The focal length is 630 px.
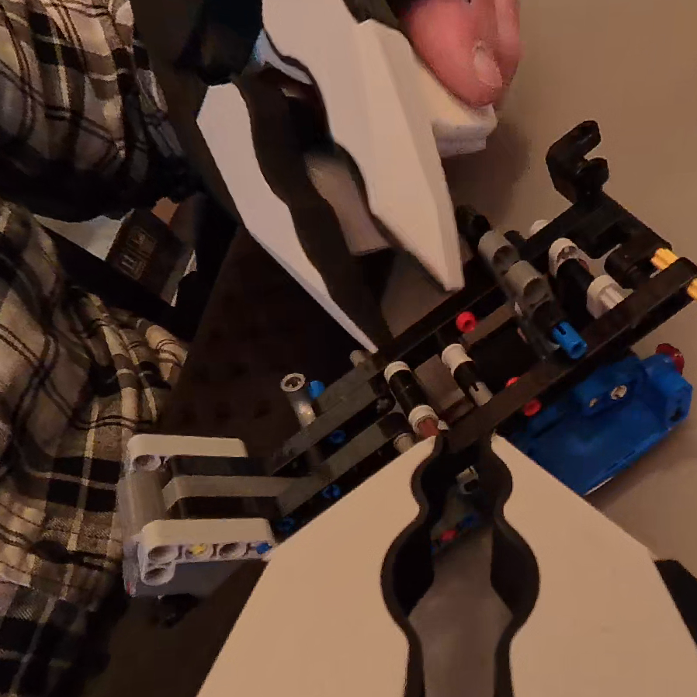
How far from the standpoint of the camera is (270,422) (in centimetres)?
25.7

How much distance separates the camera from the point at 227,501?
0.560 ft

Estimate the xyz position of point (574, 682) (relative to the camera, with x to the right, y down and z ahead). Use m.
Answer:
(0.026, 0.039, 0.064)

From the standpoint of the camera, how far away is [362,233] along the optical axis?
226 millimetres

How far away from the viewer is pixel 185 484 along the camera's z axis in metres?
0.17

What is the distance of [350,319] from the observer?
0.19 metres

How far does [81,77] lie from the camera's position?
15.81 inches

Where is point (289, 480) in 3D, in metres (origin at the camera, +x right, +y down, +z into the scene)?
(-0.016, 0.039, 0.180)

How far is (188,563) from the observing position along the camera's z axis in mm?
156

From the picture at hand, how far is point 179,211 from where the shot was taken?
7.257 feet

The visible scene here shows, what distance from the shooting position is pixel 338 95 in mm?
183
